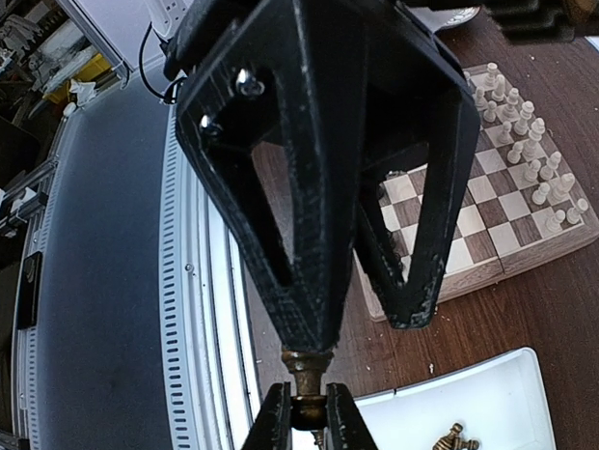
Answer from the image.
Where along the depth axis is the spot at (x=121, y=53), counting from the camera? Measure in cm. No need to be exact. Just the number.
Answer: 68
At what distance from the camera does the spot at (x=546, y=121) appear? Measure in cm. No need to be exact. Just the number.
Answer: 35
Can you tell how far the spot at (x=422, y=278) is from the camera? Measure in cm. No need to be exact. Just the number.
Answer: 10
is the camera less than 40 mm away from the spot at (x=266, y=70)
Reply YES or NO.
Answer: NO.
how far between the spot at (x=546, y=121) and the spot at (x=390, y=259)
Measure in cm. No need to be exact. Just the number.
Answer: 43
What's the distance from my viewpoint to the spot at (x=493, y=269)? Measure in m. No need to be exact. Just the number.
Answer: 0.28
